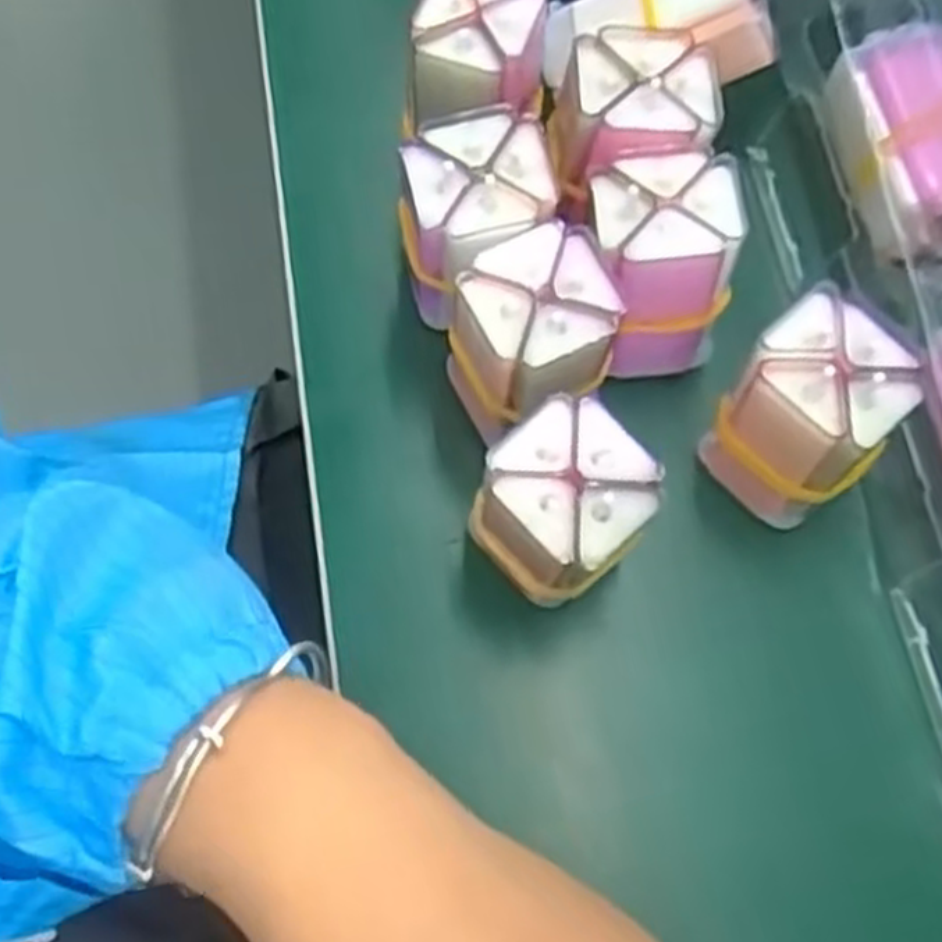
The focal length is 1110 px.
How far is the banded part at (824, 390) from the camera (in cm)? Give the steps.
Endpoints: (878, 319), (734, 499)
Real span ≈ 5.8 cm
Span in pixels = √((878 - 734)² + (499 - 319)²) = 231 px
Distance = focal length × real span / span in pixels = 1110 × 5.8 / 231 = 27.9 cm
